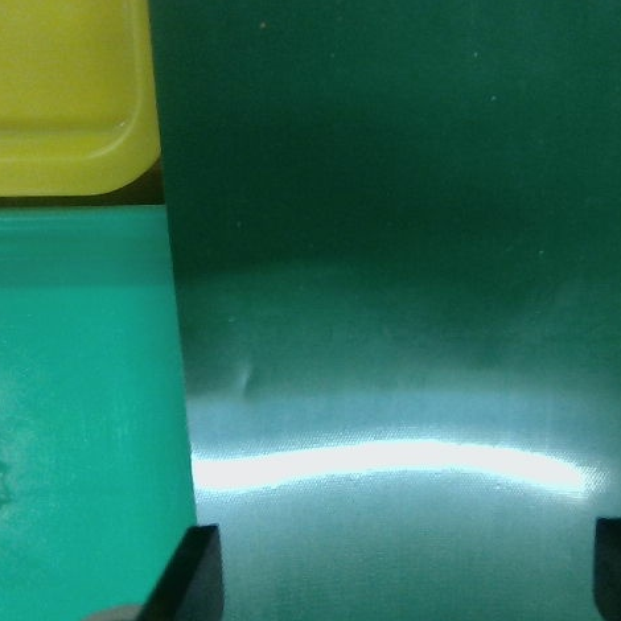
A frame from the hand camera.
if the hand moves 3 inches straight ahead, does it still fall short of the yellow tray at (45, 99)
A: No B: Yes
B
Tell me how to nudge the arm so it's aiming right at the yellow tray at (45, 99).
A: left 5.3 inches and up 5.2 inches B: left 5.3 inches and down 5.2 inches C: right 5.3 inches and down 5.2 inches D: right 5.3 inches and up 5.2 inches
A
